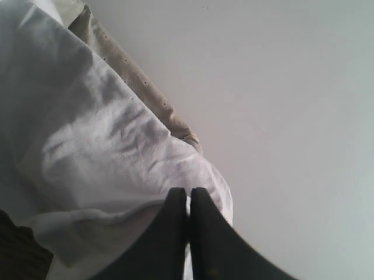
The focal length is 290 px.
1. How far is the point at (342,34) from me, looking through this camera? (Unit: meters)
Estimated at 0.476 m.
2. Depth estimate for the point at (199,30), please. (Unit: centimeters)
Its depth is about 45.6 cm.
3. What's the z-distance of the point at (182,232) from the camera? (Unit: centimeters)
I'd estimate 9.2 cm.
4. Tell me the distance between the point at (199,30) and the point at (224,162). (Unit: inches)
Just about 8.9 in.
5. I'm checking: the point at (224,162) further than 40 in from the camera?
No.
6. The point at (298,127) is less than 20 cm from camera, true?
No.
